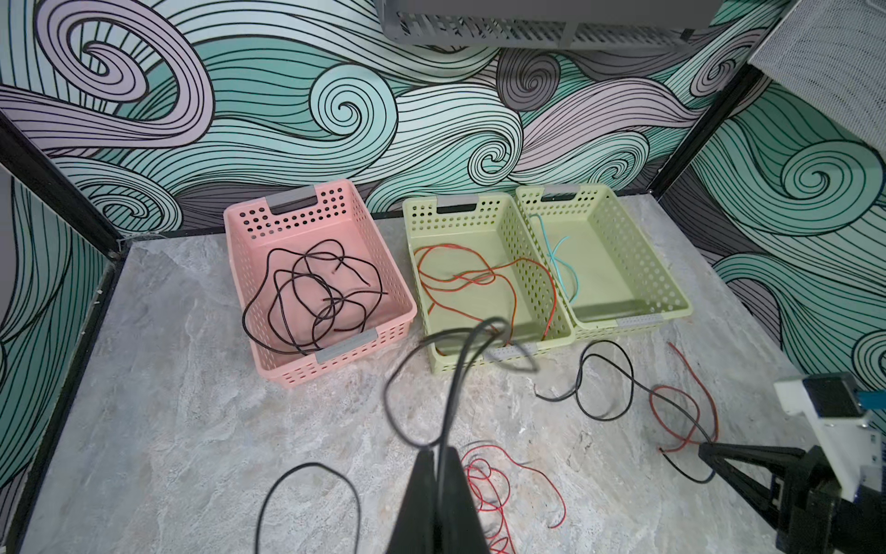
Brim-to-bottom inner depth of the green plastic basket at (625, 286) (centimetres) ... 8.0 cm
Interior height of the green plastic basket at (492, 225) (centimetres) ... 7.8 cm
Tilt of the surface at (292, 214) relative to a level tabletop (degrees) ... 81 deg
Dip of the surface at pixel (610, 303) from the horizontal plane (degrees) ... 2 deg
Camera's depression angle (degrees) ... 53 deg
